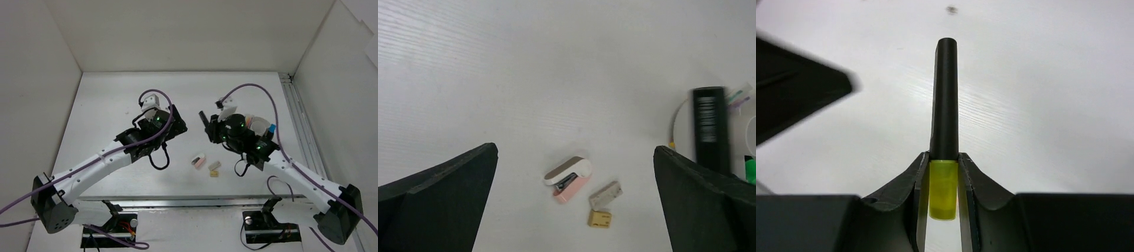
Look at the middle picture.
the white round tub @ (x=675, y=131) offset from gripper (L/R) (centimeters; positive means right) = 16.3
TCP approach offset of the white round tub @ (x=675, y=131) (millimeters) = 188
